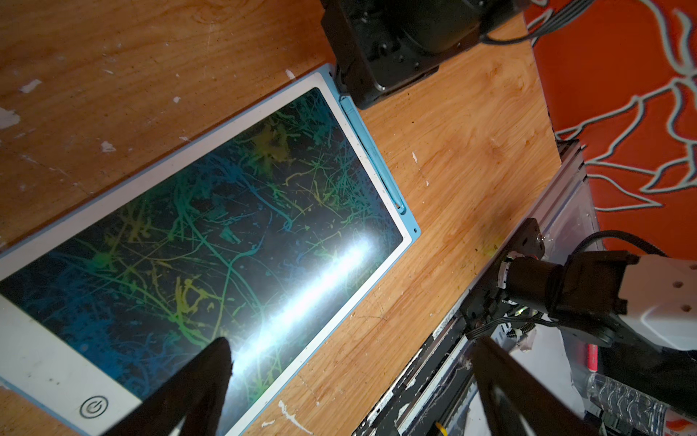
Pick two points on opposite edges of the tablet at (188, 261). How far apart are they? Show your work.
Real span ~ 19.4 cm
Edges: (137, 174), (270, 401)
Span in the image = sqrt((270 - 137)**2 + (401 - 174)**2) = 263 px
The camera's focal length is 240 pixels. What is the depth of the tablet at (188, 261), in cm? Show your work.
Distance = focal length * real span / span in the image = 240 * 19.4 / 263 = 17.7 cm
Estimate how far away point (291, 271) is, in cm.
21.2
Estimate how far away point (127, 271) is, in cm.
16.0
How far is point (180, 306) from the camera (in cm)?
17.4
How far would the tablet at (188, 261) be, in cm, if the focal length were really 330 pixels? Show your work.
Distance = focal length * real span / span in the image = 330 * 19.4 / 263 = 24.3 cm
